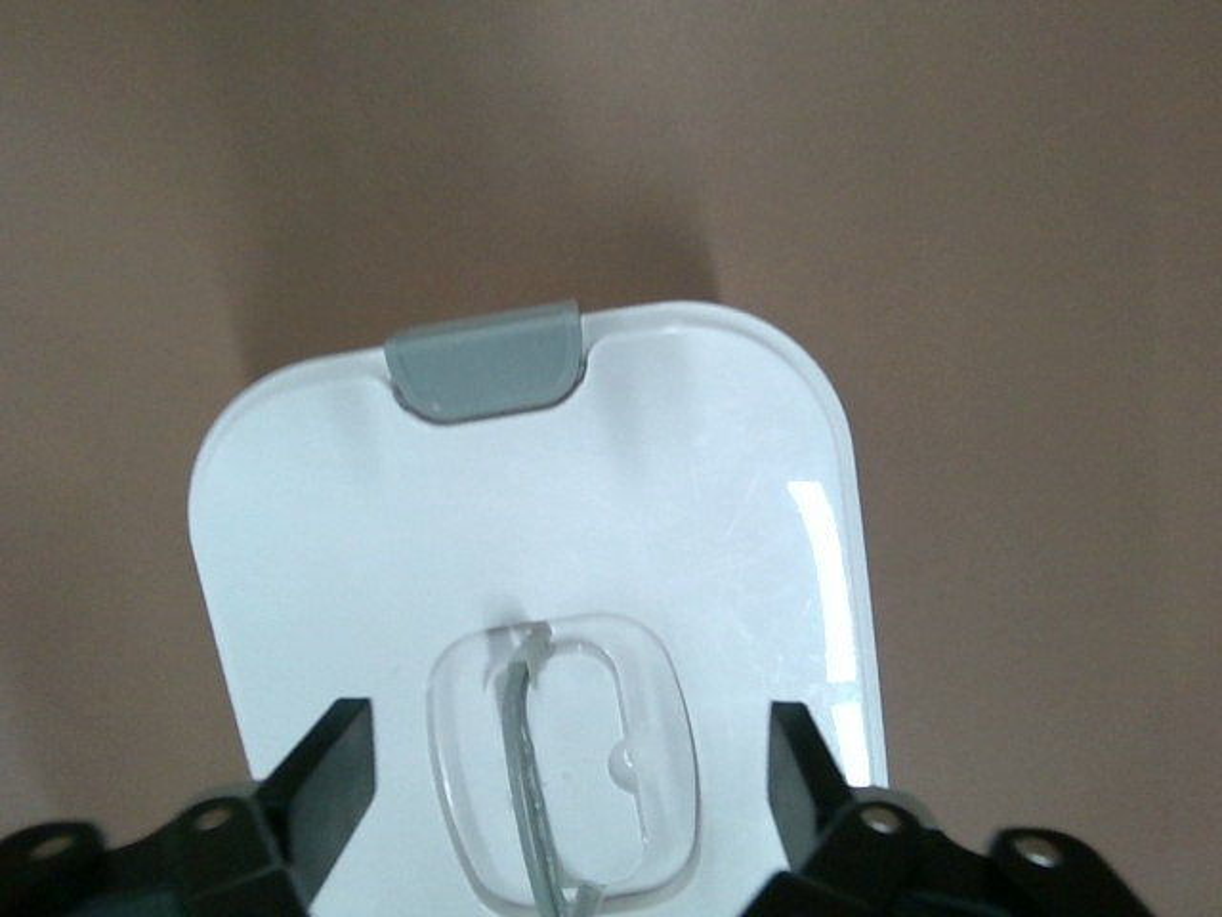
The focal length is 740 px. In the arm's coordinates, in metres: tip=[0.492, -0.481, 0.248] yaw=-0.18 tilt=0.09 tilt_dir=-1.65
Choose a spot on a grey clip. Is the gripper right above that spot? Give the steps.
Grey clip: pixel (482, 367)
Going straight down, the gripper lands at: (585, 595)
Gap right in the picture: about -0.031 m
Gap up in the picture: about 0.080 m
Picture right, in the arm's axes = (cos(yaw), sin(yaw)) = (cos(-0.18), sin(-0.18)) = (0.984, -0.179)
Picture up, in the arm's axes = (-sin(yaw), cos(yaw)) = (0.179, 0.984)
Move = gap right * picture right + gap up * picture up = -0.031 * (0.984, -0.179) + 0.080 * (0.179, 0.984) = (-0.016, 0.084) m
Target = tip + move = (0.492, -0.481) + (-0.016, 0.084) = (0.476, -0.397) m
Distance to move = sqrt((-0.016)^2 + 0.084^2) = 0.086 m
Lined up (within 0.02 m)? 0.086 >= 0.02, so no
